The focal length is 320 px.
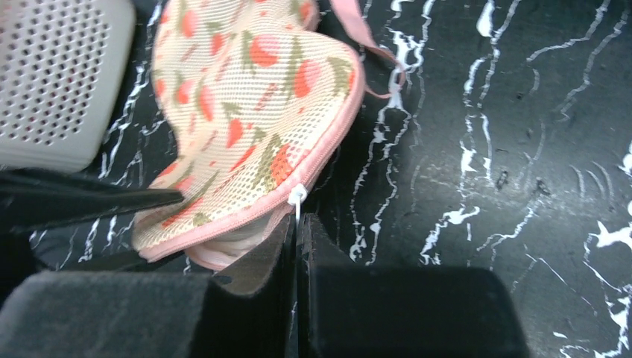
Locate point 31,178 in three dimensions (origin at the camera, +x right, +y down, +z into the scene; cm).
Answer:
(-14.5, -0.2, 16.3)

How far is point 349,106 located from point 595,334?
18.5 centimetres

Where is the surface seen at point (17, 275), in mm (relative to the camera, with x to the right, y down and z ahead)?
(-148, 46, 158)

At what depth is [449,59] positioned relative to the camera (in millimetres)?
231

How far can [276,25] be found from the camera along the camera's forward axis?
215 mm

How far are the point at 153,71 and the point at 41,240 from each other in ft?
1.038

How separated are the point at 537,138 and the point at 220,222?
0.197 metres

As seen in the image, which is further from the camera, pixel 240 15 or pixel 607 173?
pixel 240 15

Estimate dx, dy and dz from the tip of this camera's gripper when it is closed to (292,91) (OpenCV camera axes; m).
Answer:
(-0.006, -0.072, 0.044)

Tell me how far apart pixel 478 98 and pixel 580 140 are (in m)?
0.064

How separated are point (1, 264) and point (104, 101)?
0.287m

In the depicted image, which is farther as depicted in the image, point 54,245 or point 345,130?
point 54,245

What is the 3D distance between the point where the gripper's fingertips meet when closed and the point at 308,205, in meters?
0.117

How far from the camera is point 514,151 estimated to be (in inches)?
8.11

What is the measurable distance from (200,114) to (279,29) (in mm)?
100

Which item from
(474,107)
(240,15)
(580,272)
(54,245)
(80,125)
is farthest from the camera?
(54,245)

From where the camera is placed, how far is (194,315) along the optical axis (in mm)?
34

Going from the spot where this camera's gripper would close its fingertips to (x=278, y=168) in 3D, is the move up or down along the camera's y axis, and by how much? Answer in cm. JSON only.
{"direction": "up", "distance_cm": 2.3}

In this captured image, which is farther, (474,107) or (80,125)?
(80,125)

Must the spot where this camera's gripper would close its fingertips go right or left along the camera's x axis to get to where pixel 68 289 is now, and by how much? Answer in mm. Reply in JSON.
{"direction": "left", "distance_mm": 16}

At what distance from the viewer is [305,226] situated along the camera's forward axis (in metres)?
0.126

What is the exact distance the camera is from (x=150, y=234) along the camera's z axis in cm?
17.6

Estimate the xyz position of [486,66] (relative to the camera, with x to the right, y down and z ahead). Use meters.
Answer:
(0.117, -0.079, 0.220)

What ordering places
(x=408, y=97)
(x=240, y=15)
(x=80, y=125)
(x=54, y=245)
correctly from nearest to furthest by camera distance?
(x=408, y=97) < (x=240, y=15) < (x=80, y=125) < (x=54, y=245)

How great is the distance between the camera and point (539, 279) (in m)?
0.192

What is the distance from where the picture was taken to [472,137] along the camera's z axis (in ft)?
0.716

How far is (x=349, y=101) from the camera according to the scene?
0.516 ft
